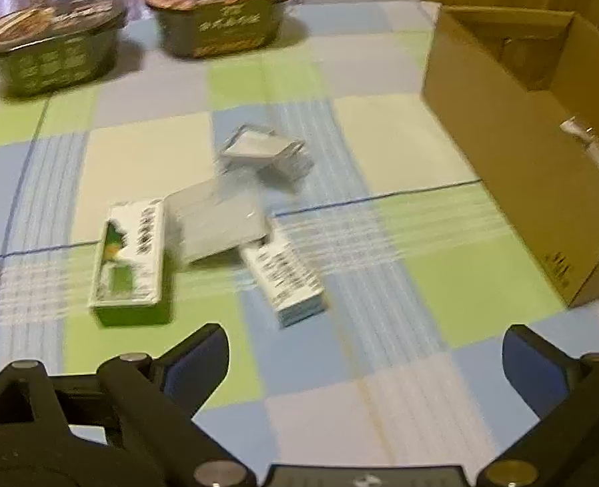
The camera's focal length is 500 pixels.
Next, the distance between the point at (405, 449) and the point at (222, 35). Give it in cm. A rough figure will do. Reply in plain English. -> Estimated: 54 centimeters.
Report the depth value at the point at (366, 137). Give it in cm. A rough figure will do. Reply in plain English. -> Approximately 54 centimeters.
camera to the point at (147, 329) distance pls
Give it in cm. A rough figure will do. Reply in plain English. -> The camera is 37 centimeters from the point at (147, 329).
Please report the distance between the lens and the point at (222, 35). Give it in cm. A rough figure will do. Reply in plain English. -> Estimated at 61 centimeters.
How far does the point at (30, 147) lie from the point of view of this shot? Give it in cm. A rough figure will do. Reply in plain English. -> About 51 centimeters.
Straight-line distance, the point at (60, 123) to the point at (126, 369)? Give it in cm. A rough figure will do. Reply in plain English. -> My estimate is 53 centimeters.
